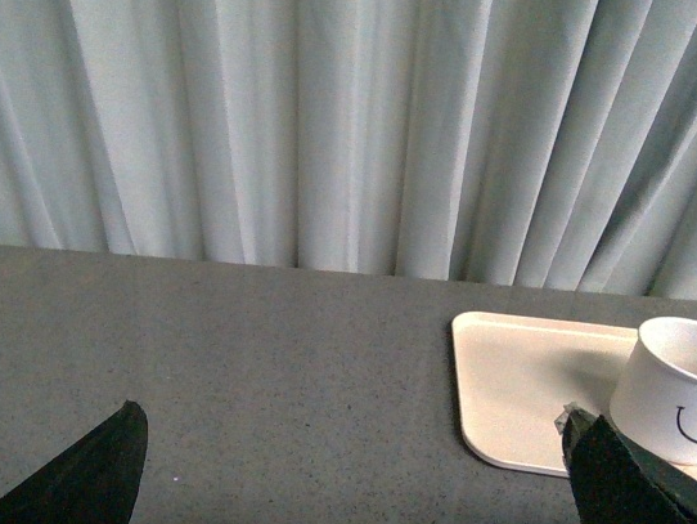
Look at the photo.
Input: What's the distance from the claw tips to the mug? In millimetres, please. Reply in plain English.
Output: Right now, the mug is 369 mm from the gripper tips.
